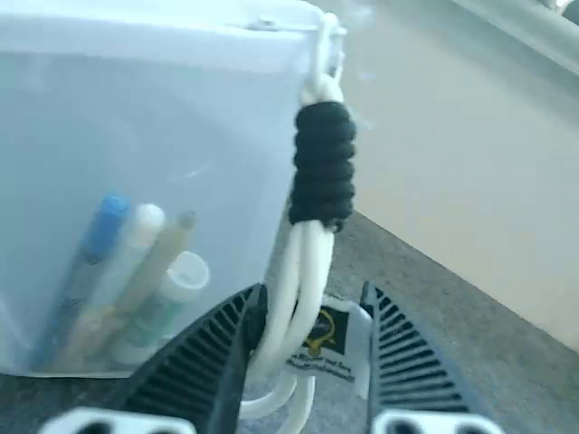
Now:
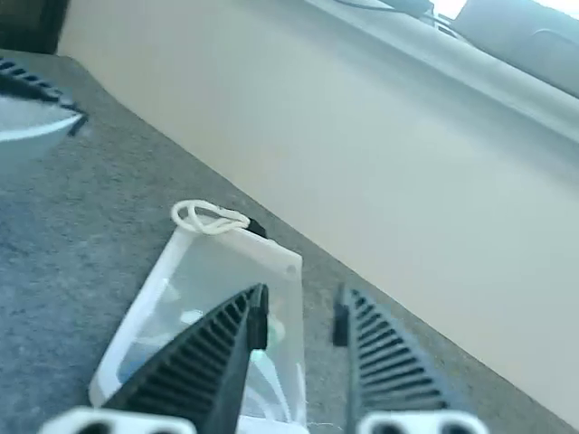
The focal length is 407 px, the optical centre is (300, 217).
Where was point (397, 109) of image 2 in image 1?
out of view
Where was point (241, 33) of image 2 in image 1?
out of view
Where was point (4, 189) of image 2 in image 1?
out of view
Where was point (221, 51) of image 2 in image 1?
out of view
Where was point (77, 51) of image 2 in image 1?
out of view
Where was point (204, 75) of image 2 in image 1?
out of view
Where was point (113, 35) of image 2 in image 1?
out of view
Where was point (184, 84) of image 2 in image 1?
out of view
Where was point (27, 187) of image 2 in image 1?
out of view
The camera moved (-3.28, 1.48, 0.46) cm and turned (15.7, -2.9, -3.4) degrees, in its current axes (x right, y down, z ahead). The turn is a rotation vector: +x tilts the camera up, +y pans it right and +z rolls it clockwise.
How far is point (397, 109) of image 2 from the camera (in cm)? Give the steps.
In image 1: out of view, so can't triangulate
Depth by eye ~ 43.7 cm
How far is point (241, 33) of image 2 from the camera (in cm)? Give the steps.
In image 1: out of view, so can't triangulate
Depth by eye ~ 47.2 cm
